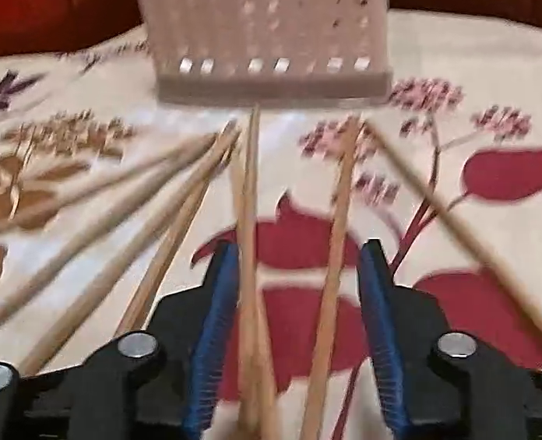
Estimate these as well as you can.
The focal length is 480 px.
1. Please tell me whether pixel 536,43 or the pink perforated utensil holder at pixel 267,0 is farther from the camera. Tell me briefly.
It would be pixel 536,43.
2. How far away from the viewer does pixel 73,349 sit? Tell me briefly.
About 19.1 centimeters from the camera.
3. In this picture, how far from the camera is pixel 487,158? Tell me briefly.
Somewhere near 26.3 centimeters.
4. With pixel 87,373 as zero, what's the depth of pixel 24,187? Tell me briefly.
That's about 22.4 centimeters.
